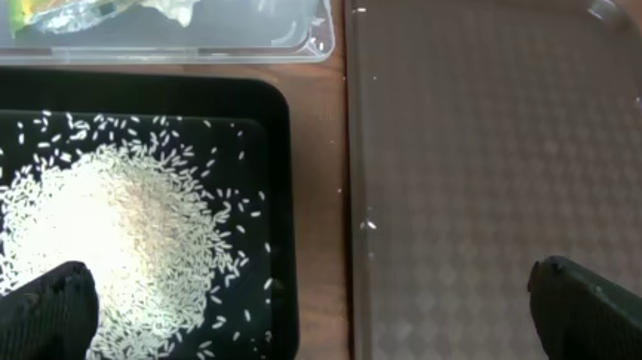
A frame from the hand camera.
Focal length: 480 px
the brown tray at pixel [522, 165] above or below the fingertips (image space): above
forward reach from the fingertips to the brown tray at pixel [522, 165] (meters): 0.258
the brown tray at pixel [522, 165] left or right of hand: right
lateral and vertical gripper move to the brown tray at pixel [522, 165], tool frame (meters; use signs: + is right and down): [0.170, 0.134]
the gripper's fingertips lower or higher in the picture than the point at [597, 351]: higher
